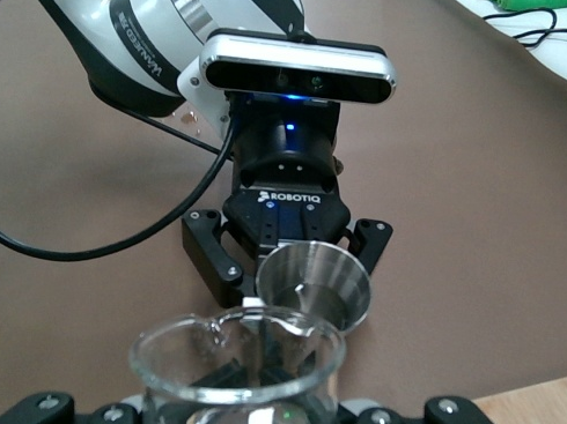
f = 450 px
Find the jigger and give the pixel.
column 313, row 283
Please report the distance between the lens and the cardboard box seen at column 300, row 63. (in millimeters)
I don't see the cardboard box anywhere in the frame.
